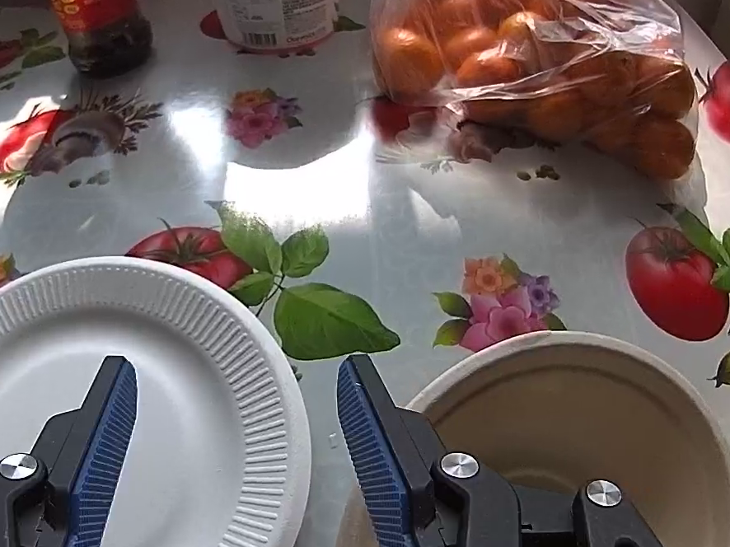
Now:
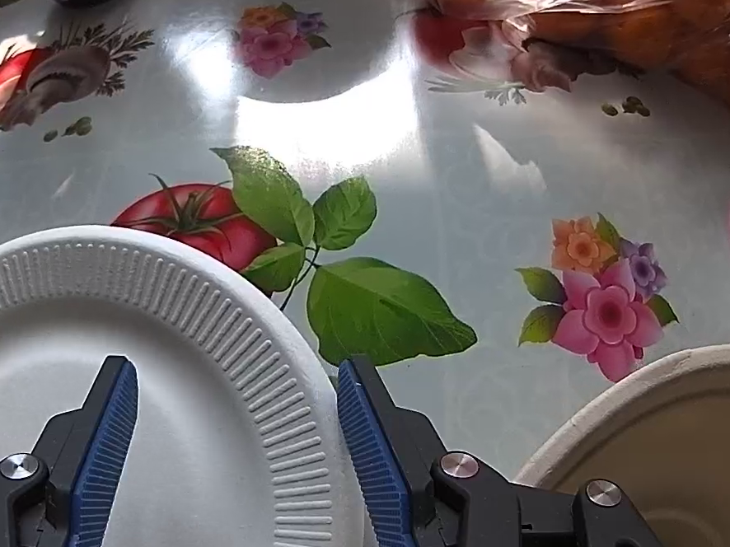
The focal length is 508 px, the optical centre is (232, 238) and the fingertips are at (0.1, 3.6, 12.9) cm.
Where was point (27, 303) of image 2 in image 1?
[61, 311]
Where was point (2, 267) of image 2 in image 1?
[39, 285]
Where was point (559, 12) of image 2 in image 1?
[485, 99]
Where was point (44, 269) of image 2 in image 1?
[75, 283]
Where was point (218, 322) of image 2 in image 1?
[212, 327]
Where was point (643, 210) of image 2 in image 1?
[543, 251]
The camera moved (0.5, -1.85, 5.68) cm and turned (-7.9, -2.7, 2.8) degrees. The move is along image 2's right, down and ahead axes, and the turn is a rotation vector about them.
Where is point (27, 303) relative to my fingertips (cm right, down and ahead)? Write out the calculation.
In image 1: (61, 311)
Lens distortion: small
With the camera's turn undone = (61, 311) rotated by (7.9, 2.7, -2.8) degrees = (91, 247)
Disparity in x = 91 - 27 = 64 px
Pixels from centre = 91 - 232 = -141 px
Depth = (focal length * move right - pixels from centre * move ahead) / disparity = (508 * 0.5 - (-141) * 5.68) / 64 = (254 - (-800.88)) / 64 = 1054.88 / 64 = 16.5 cm
Right of the camera ≈ -7.2 cm
Down from the camera ≈ 2.3 cm
From the fingertips = (right, down, depth) - fingertips = (-7.2, 2.3, 16.5) - (0.1, 3.6, 12.9) = (-7.3, -1.3, 3.6) cm
If I closed now, would that point be between the fingertips? no
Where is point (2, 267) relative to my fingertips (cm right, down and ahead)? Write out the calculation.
In image 1: (39, 285)
Lens distortion: too large to triangulate
Depth by eye ≈ 16.7 cm
Right of the camera ≈ -8.2 cm
Down from the camera ≈ 1.0 cm
From the fingertips = (right, down, depth) - fingertips = (-8.2, 1.0, 16.7) - (0.1, 3.6, 12.9) = (-8.3, -2.6, 3.8) cm
If I closed now, would that point be between the fingertips? no
